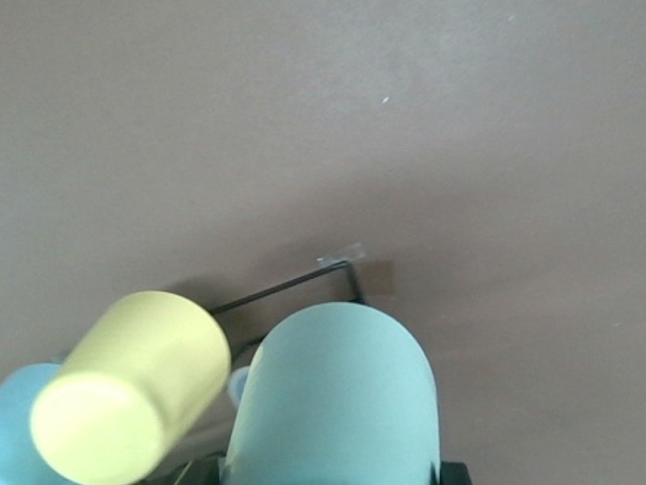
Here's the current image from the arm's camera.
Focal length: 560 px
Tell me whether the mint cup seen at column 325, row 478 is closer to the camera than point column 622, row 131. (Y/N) Y
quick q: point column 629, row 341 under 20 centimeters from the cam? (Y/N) N
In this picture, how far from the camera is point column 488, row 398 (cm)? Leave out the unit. 39.3
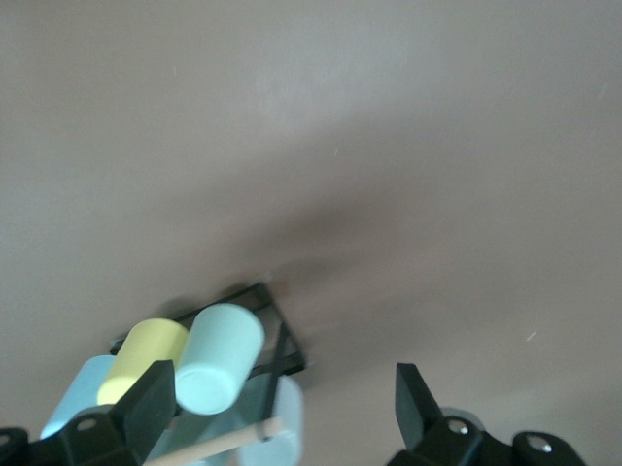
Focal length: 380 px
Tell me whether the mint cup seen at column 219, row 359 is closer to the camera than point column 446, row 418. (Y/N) N
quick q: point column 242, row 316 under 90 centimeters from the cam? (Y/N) Y
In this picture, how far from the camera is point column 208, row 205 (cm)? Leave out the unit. 44.1
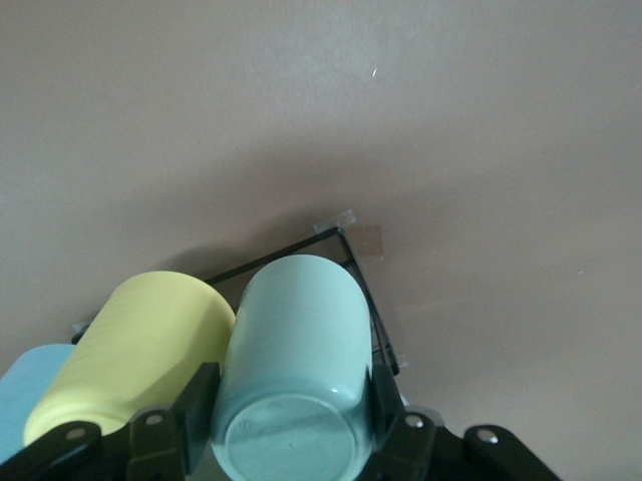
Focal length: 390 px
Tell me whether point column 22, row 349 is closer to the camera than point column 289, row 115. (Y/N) N
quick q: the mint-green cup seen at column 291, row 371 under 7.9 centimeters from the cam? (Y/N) N
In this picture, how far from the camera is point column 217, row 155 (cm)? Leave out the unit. 26.9
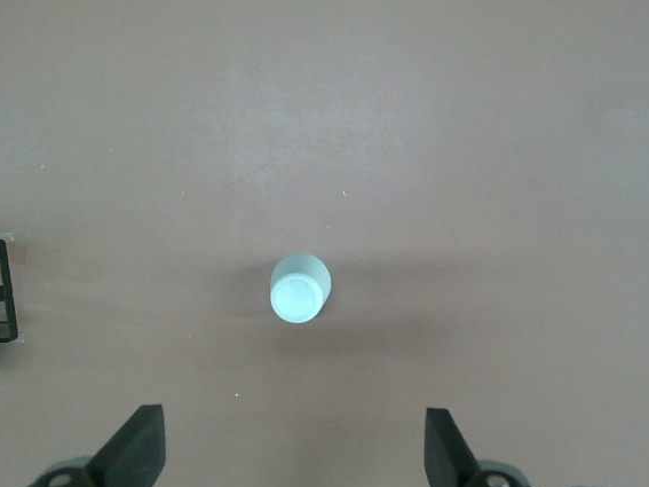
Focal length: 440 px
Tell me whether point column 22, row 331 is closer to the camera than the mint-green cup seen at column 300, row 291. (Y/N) N
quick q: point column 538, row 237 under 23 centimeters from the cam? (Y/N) N
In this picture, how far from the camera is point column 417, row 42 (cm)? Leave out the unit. 52.5
